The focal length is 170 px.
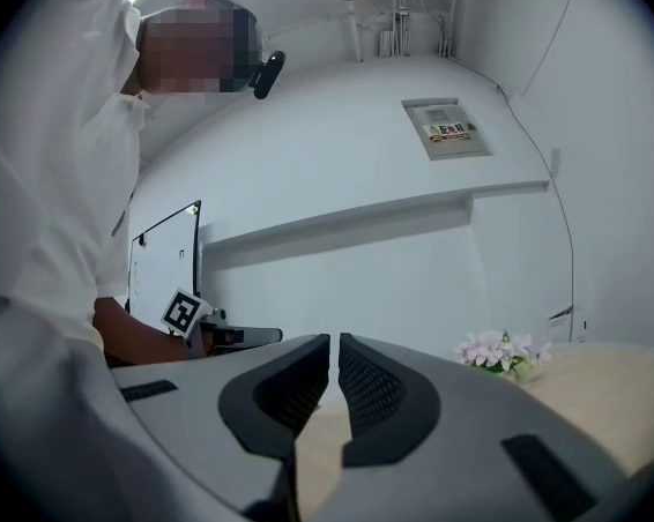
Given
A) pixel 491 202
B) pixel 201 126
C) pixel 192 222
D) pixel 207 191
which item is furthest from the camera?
pixel 201 126

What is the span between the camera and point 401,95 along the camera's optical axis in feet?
2.97

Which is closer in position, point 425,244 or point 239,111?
point 425,244

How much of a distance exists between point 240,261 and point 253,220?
0.34m

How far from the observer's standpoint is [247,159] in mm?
1128

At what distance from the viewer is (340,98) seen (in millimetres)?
1023

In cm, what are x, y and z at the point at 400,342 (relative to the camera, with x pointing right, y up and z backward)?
(40.1, -45.9, -87.7)

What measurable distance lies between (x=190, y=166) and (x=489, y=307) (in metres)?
2.67

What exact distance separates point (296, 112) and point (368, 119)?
0.59 metres

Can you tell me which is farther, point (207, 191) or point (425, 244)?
point (207, 191)

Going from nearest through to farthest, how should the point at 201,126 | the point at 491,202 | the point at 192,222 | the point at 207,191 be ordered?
the point at 491,202 → the point at 192,222 → the point at 207,191 → the point at 201,126

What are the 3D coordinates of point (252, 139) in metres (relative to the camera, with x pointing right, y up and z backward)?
(-0.617, 0.972, -1.160)

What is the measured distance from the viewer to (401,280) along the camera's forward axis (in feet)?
3.01

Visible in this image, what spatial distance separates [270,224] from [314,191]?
321mm

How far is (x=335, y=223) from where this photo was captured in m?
1.05

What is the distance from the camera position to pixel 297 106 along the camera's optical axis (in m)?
1.11

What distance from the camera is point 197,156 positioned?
134.4 cm

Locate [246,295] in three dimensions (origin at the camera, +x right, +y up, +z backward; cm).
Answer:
(-54.6, -23.6, -112.8)

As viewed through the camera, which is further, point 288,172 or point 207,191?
point 207,191

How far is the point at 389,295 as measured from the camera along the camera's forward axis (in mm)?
924

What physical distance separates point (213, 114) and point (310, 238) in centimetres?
203.8

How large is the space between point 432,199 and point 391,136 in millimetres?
471

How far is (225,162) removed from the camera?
3.910 ft
